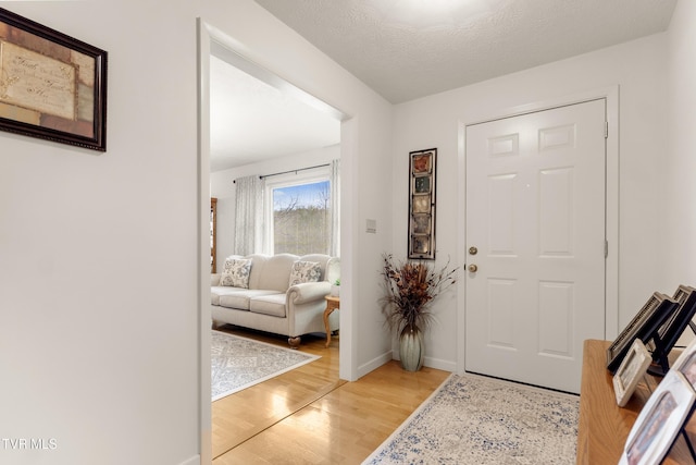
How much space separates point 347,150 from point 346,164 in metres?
0.11

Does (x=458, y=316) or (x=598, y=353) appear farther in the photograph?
(x=458, y=316)

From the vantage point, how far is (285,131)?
432cm

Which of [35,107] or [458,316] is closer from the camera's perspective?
[35,107]

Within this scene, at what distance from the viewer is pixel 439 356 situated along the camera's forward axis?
10.2 feet

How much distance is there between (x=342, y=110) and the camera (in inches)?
108

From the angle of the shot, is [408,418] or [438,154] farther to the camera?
[438,154]

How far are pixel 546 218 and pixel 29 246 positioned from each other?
292 centimetres

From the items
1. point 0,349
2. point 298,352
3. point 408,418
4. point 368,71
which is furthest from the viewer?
point 298,352

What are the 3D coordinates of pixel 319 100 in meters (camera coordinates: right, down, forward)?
(-0.20, -0.93, 2.53)

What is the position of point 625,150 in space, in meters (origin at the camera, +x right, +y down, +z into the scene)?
(1.84, -0.54, 2.37)

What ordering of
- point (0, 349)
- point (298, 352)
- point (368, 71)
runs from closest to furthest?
point (0, 349) → point (368, 71) → point (298, 352)

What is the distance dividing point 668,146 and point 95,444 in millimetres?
3300

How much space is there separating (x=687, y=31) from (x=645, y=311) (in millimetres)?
1519

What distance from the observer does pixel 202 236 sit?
1.72m

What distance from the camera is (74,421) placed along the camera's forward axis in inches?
50.6

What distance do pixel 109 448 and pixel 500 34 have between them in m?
2.96

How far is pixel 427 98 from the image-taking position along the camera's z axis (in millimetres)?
3213

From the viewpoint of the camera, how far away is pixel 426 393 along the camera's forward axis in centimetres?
261

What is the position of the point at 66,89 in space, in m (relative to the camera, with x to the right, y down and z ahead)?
(-1.00, -0.51, 1.27)

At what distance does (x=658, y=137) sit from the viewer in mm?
2264

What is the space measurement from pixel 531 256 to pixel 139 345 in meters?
2.58

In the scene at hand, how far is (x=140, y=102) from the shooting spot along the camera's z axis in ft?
4.93
